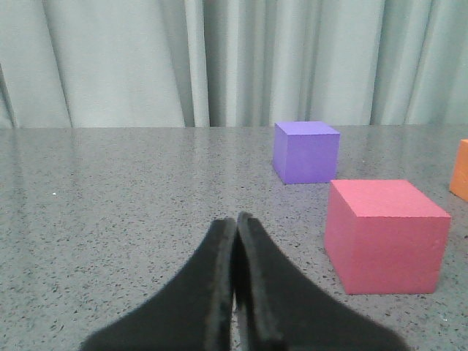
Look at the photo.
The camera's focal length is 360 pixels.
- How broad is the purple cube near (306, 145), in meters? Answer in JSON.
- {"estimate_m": 0.079}
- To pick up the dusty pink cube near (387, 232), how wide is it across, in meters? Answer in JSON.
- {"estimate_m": 0.085}
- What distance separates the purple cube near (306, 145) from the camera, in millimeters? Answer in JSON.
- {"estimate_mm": 399}
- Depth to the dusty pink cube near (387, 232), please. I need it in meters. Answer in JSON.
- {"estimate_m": 0.226}
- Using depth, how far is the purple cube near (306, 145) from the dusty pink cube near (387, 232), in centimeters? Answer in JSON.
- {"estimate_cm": 18.4}
